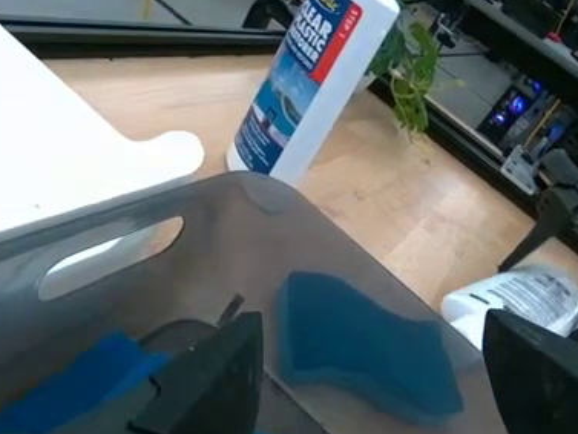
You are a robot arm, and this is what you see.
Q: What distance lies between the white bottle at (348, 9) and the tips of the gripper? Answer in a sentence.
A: The white bottle at (348, 9) lies roughly 210 mm from the fingertips.
